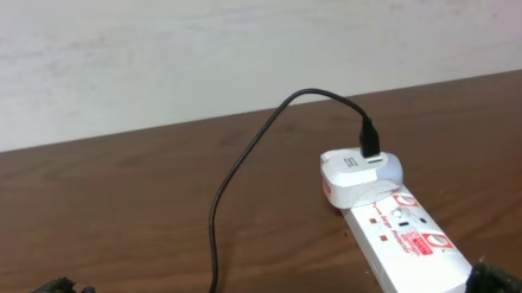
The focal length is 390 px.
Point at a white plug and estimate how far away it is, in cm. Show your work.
Pixel: (362, 179)
Endpoints: (323, 180), (402, 173)
Size in the image = sqrt((402 - 323)^2 + (180 - 173)^2) = 79 px
Actual size ≈ 7.0 cm
Distance from the camera = focal length * actual size / size in the image = 390 * 7.0 / 79 = 34.6 cm
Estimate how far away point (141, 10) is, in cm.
53.2
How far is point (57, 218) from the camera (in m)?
0.432
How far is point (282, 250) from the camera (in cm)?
34.8
